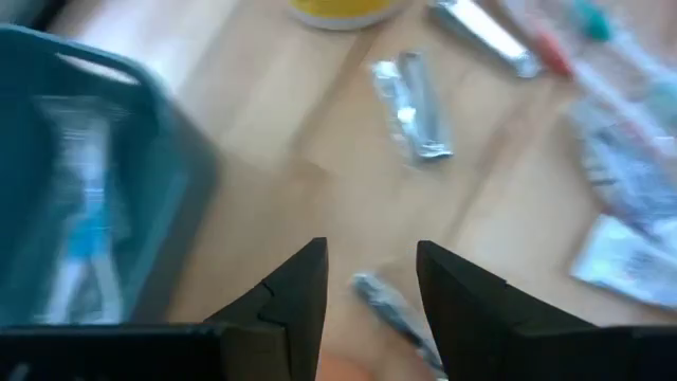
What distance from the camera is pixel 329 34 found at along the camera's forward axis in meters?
0.242

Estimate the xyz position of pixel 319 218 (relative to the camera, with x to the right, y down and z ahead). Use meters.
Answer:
(-0.014, 0.016, 0.224)

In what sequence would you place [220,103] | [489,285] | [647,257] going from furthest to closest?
[220,103] > [647,257] > [489,285]

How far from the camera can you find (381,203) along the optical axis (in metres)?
0.220

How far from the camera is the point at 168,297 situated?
0.218m

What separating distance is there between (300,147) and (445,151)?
0.095 meters

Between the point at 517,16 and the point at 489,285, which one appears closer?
the point at 489,285

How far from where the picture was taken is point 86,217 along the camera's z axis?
24.5cm

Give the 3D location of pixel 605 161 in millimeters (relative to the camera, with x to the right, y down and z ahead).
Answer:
(139, -17, 179)

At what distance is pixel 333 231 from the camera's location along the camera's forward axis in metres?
0.221

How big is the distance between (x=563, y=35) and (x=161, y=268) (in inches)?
11.14

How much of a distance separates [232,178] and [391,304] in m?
0.135

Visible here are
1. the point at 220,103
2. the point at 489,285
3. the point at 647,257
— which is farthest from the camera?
the point at 220,103

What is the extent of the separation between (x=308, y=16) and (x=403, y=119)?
95 millimetres

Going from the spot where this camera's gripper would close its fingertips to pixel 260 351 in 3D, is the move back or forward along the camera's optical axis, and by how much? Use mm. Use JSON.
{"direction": "back", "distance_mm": 63}

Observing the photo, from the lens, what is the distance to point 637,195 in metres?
0.173

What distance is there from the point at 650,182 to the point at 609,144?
0.026m

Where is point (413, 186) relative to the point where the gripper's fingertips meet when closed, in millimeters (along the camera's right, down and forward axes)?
(35, -23, 108)

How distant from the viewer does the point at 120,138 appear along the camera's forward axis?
246 mm

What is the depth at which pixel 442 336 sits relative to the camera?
3.38 inches

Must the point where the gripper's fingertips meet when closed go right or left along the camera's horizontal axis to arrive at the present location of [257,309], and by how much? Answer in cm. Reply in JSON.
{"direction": "left", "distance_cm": 2.6}

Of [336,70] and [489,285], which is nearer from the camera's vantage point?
[489,285]

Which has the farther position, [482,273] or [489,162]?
[489,162]

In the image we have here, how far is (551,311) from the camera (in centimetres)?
6.3

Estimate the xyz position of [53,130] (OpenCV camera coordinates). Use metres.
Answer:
(-0.207, -0.045, 0.243)

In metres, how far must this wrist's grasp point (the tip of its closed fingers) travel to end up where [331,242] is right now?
0.112

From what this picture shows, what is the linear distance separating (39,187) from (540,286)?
1.130 ft
